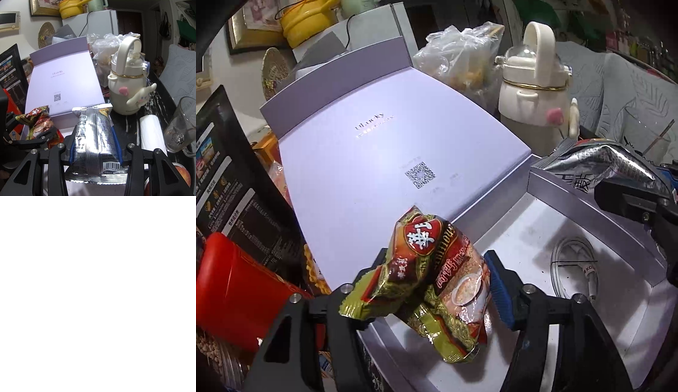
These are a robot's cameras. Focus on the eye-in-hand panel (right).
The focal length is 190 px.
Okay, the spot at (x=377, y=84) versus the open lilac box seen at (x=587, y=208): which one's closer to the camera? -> The open lilac box seen at (x=587, y=208), by the look of it.
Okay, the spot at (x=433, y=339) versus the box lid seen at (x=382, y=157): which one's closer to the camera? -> The spot at (x=433, y=339), by the look of it.
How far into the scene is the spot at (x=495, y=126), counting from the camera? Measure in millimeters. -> Somewhere near 177 mm.
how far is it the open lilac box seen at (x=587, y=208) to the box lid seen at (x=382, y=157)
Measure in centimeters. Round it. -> That's roughly 20 cm.
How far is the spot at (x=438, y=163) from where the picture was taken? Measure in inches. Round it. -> Around 6 in.
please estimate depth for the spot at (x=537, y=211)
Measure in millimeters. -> Looks like 185 mm.
